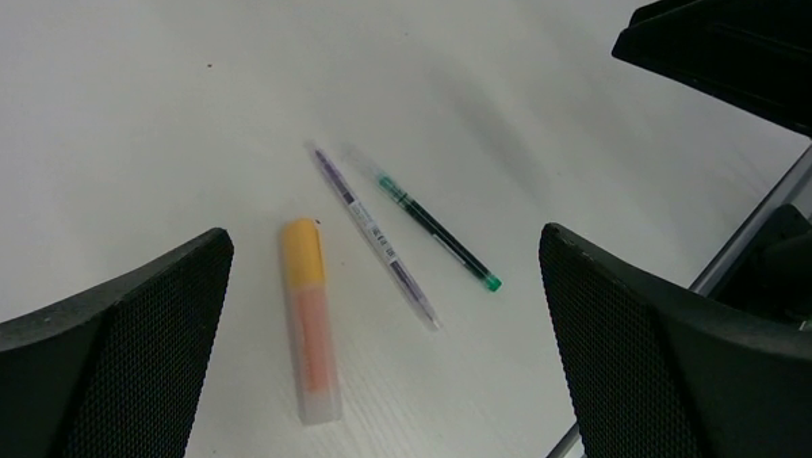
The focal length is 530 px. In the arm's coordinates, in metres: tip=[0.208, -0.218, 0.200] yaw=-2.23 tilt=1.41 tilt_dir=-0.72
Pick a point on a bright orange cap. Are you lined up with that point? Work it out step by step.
Bright orange cap: pixel (301, 255)
Where the gripper would land if lowered straight down: (277, 360)
Error right in the picture ≈ 0.006 m
Error up in the picture ≈ 0.059 m
Picture right, in the arm's axes = (cos(yaw), sin(yaw)) = (cos(-2.23), sin(-2.23)) = (-0.612, -0.790)
Picture up, in the arm's axes = (-sin(yaw), cos(yaw)) = (0.790, -0.612)
Move = error right × picture right + error up × picture up = 0.006 × (-0.612, -0.790) + 0.059 × (0.790, -0.612) = (0.043, -0.041) m
New position = tip + move = (0.208, -0.218) + (0.043, -0.041) = (0.251, -0.259) m
Length of the move = √(0.043² + (-0.041)²) = 0.059 m
Lined up (within 0.02 m)? 0.059 ≥ 0.02, so no
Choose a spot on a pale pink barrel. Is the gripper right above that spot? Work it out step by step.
Pale pink barrel: pixel (311, 352)
Where the gripper would land if lowered straight down: (277, 360)
Error right in the picture ≈ 0.018 m
Error up in the picture ≈ 0.003 m
Picture right, in the arm's axes = (cos(yaw), sin(yaw)) = (cos(-2.23), sin(-2.23)) = (-0.612, -0.790)
Picture up, in the arm's axes = (-sin(yaw), cos(yaw)) = (0.790, -0.612)
Move = error right × picture right + error up × picture up = 0.018 × (-0.612, -0.790) + 0.003 × (0.790, -0.612) = (-0.009, -0.016) m
New position = tip + move = (0.208, -0.218) + (-0.009, -0.016) = (0.199, -0.234) m
Length of the move = √((-0.009)² + (-0.016)²) = 0.018 m
Lined up (within 0.02 m)? 0.018 < 0.02, so yes
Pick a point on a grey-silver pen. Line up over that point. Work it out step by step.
Grey-silver pen: pixel (376, 236)
Where the gripper would land if lowered straight down: (277, 360)
Error right in the picture ≈ 0.058 m
Error up in the picture ≈ 0.083 m
Picture right, in the arm's axes = (cos(yaw), sin(yaw)) = (cos(-2.23), sin(-2.23)) = (-0.612, -0.790)
Picture up, in the arm's axes = (-sin(yaw), cos(yaw)) = (0.790, -0.612)
Move = error right × picture right + error up × picture up = 0.058 × (-0.612, -0.790) + 0.083 × (0.790, -0.612) = (0.030, -0.097) m
New position = tip + move = (0.208, -0.218) + (0.030, -0.097) = (0.238, -0.315) m
Length of the move = √(0.030² + (-0.097)²) = 0.102 m
Lined up before the move (within 0.02 m)? 0.102 ≥ 0.02, so no
